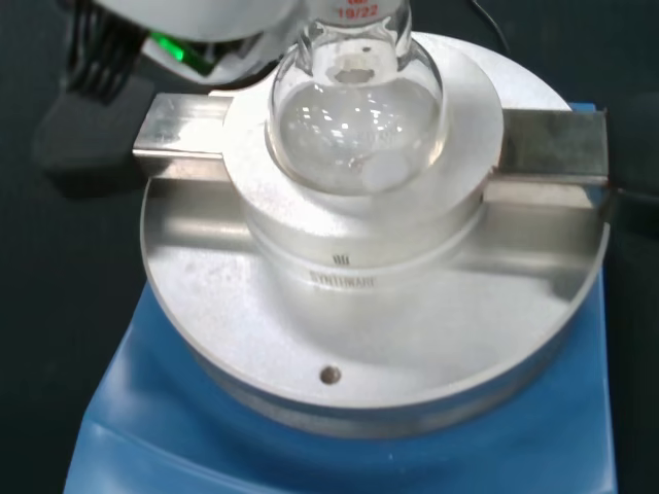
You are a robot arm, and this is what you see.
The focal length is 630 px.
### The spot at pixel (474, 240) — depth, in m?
0.181

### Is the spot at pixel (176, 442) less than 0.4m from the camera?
yes

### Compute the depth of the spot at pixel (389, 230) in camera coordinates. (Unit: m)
0.161

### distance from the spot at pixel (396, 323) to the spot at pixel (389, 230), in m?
0.029

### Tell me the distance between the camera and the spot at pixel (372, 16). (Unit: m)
0.140

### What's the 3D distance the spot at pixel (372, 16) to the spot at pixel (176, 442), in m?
0.135

